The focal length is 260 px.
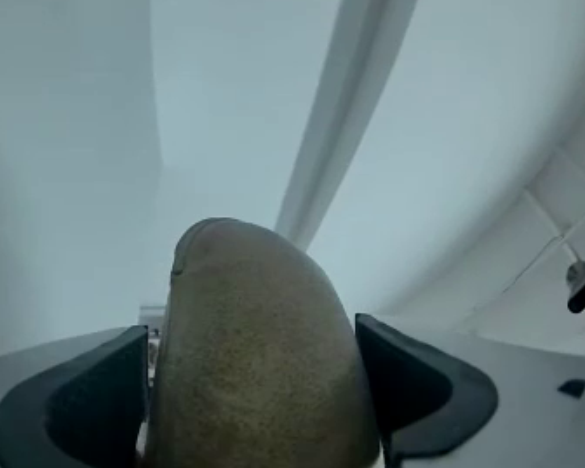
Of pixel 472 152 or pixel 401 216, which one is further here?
pixel 401 216

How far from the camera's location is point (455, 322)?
2.23 meters

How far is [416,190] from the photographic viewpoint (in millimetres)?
1219

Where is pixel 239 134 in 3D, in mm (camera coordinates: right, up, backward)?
(-192, 370, -919)

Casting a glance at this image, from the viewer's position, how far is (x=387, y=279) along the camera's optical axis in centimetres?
208.1

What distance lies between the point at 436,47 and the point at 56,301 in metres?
1.09

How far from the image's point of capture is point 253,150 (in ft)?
3.26

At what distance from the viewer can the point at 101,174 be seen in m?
0.40

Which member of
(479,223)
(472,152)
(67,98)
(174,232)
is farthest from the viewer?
(479,223)

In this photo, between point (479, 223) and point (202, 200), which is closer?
point (202, 200)

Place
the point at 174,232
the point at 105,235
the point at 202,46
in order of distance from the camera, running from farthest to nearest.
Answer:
the point at 174,232 > the point at 202,46 > the point at 105,235

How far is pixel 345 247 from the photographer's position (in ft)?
4.88

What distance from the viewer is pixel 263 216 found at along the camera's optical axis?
1.34 meters

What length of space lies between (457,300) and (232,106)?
2412 mm

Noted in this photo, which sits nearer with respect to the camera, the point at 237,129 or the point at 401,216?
the point at 237,129

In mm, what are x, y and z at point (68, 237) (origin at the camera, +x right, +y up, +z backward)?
(-320, -16, -301)

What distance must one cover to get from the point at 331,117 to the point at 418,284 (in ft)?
6.65

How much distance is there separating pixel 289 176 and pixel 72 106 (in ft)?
3.10

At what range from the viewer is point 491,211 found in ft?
5.36

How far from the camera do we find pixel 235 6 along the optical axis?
1.848 ft

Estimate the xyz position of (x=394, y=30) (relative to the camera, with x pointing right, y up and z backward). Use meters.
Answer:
(0.327, 0.585, -0.634)

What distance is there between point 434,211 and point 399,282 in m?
0.97

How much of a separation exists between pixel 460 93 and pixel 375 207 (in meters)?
0.61
